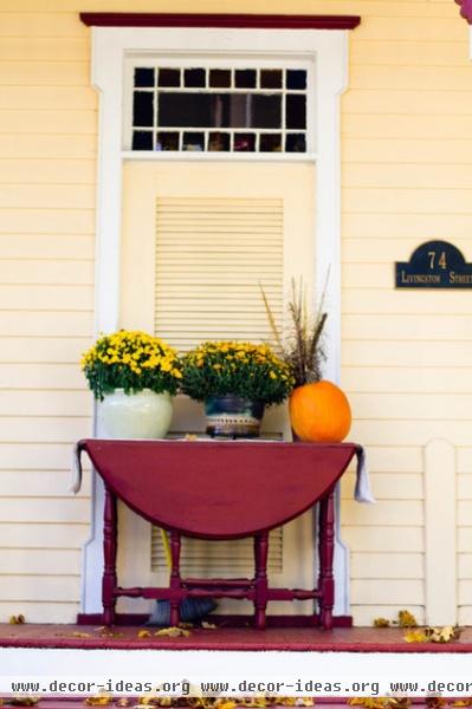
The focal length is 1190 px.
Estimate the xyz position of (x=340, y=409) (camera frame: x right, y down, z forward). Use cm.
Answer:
(48, 25, 546)

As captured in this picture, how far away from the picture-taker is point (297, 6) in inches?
238

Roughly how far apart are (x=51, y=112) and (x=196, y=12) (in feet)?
2.95

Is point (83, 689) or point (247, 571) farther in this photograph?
point (247, 571)

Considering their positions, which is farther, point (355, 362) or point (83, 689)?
point (355, 362)

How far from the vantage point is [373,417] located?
5820 mm

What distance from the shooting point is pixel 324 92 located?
5.97m

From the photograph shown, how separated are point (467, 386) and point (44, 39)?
2749 mm

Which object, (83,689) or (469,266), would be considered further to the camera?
(469,266)

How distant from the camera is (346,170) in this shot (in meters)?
5.96

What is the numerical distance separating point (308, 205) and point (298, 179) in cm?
14

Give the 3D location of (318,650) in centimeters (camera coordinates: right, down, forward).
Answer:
(33, 120, 480)

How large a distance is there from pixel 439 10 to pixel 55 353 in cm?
261

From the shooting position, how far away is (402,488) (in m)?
5.79

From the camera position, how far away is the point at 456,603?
5.70 meters

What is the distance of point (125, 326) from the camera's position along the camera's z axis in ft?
19.3

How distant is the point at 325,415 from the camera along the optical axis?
5430mm

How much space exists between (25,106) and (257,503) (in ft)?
7.70

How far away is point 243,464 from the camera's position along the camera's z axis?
5.29 meters

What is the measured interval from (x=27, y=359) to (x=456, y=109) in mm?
2487

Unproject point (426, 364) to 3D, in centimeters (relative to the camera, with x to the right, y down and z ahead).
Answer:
(94, 5, 586)
